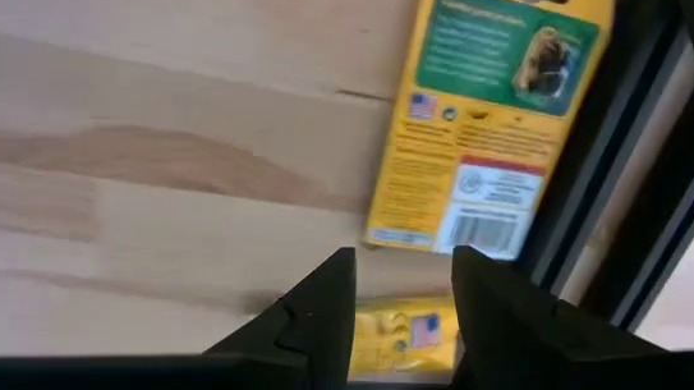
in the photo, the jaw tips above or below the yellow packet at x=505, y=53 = below
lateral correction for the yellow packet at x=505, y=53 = right
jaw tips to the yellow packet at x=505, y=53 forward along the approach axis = 6.7 cm
